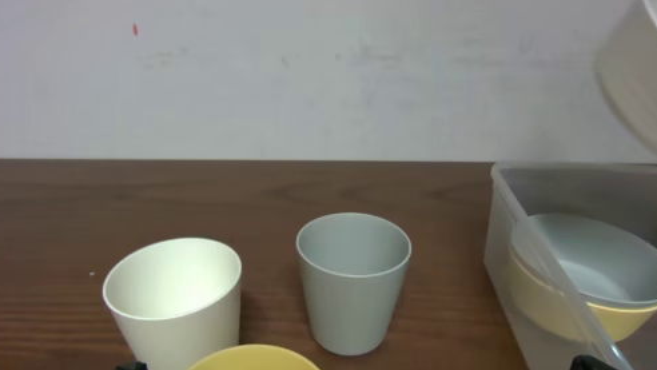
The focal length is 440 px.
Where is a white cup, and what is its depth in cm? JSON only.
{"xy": [172, 286], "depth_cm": 29.2}
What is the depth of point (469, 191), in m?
0.55
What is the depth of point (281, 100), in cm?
55.2
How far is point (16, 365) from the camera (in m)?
0.30
